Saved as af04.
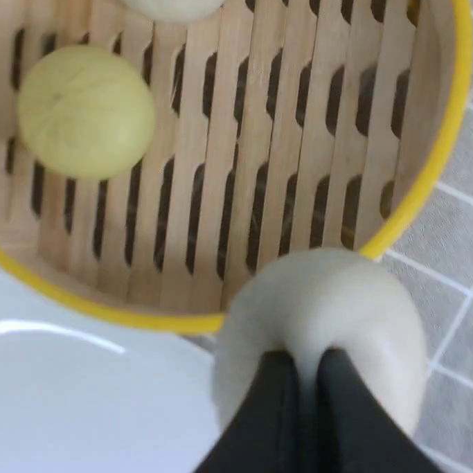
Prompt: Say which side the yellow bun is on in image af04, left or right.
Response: left

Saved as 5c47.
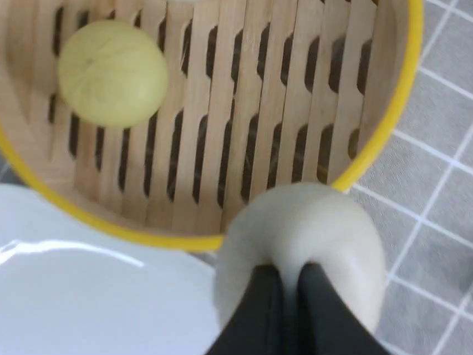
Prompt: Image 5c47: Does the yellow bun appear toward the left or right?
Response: left

